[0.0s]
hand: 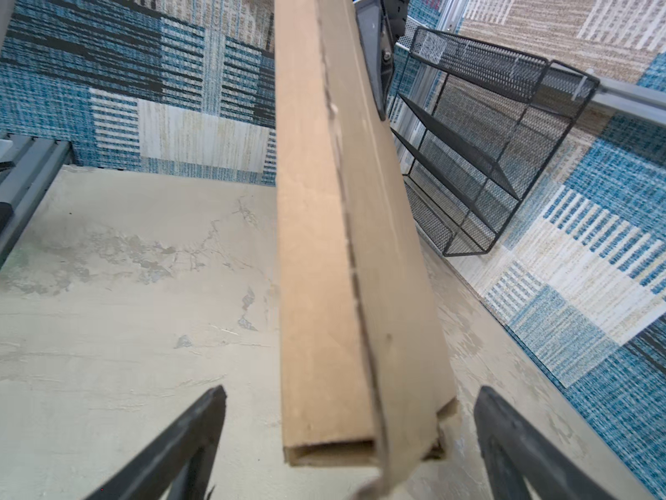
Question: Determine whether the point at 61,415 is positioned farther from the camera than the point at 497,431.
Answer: yes

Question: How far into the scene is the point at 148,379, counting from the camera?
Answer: 29.4cm

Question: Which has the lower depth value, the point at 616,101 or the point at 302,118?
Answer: the point at 302,118

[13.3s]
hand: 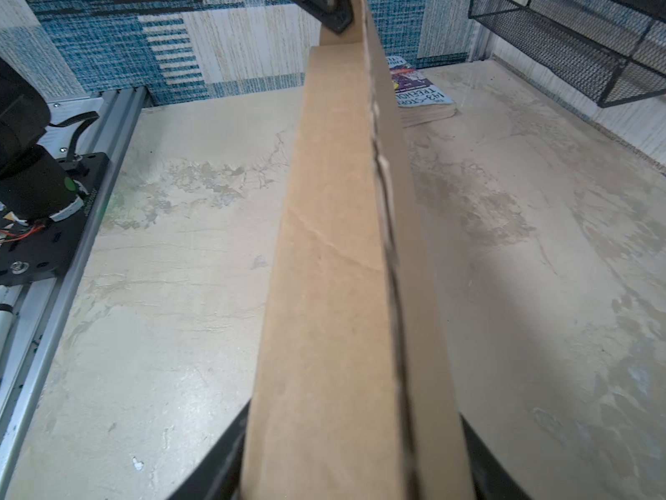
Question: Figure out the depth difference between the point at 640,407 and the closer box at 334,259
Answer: 11.3cm

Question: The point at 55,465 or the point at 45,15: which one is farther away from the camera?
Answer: the point at 45,15

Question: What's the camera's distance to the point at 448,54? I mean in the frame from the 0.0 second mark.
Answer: 48.9cm

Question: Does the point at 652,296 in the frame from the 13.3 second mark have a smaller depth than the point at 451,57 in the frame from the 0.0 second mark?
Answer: yes

